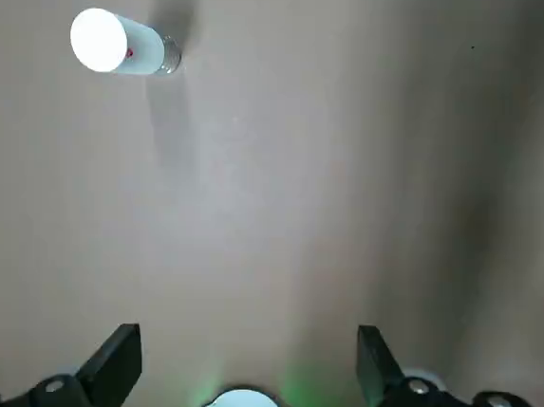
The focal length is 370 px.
Guess how far the point at column 215, row 124 is from the lens.

~0.563 meters.

how far is it the point at column 215, row 124 to the table @ column 260, row 215

~0.161 meters.

How far is the point at column 35, row 27 located from the point at column 295, row 265?

~0.534 meters.

Camera distance of the point at column 35, row 27?

~0.534 meters.

is the camera less than 1 meter away from the table @ column 260, row 215

Yes.

The point at column 295, row 265 vs the point at column 416, row 406, which is nearer the lens?

The point at column 416, row 406.

